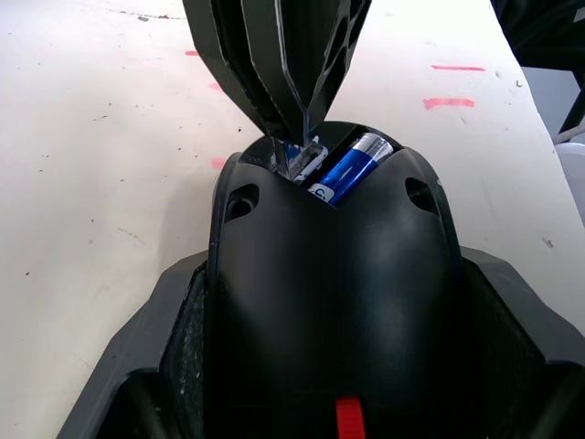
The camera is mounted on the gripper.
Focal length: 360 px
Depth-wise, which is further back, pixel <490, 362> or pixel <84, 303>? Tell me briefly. As for pixel <490, 362> and pixel <84, 303>, the farther away is pixel <84, 303>.
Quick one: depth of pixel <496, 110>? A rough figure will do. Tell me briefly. The estimated depth of pixel <496, 110> from the camera is 5 inches.
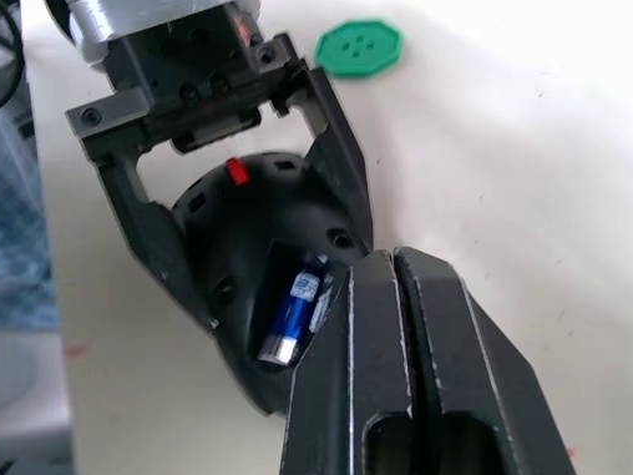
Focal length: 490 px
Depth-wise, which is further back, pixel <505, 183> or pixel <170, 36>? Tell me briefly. As for pixel <505, 183> and pixel <170, 36>, the farther away is pixel <505, 183>.
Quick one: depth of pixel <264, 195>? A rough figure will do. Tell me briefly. The estimated depth of pixel <264, 195> from the camera is 7 inches.
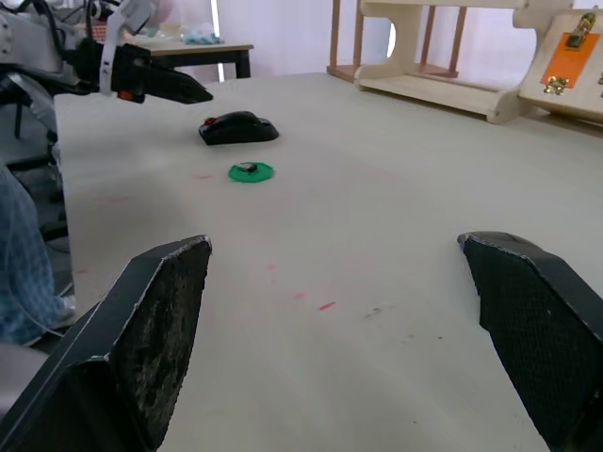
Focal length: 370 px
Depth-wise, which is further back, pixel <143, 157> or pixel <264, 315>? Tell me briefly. As for pixel <143, 157> and pixel <264, 315>, the farther away is pixel <143, 157>.
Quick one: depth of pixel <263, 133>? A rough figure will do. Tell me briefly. The estimated depth of pixel <263, 133> from the camera is 19 inches.
